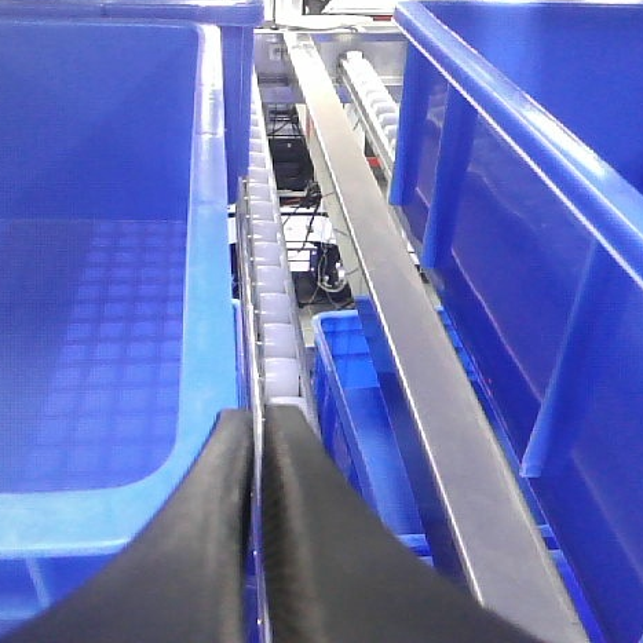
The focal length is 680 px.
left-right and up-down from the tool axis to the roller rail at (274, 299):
1.6 centimetres to the right, 12.6 centimetres down
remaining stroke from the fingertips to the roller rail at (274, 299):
36.4 centimetres
